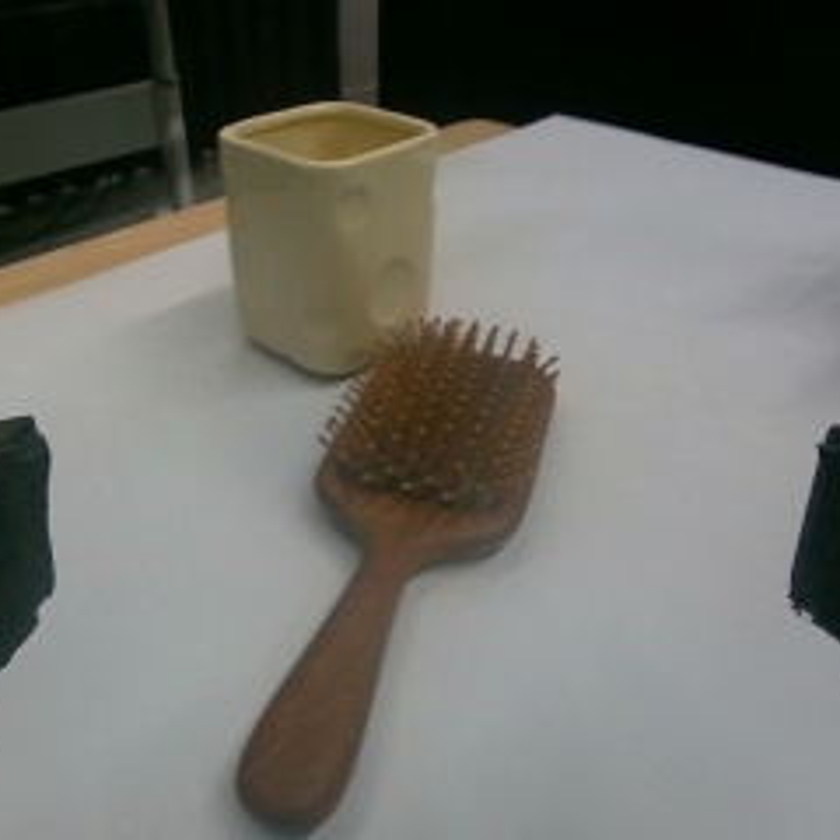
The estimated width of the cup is 9.8 cm.
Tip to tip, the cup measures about 13.9 cm.
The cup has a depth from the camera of 34.4 cm.
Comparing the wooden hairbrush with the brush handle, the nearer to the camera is the brush handle.
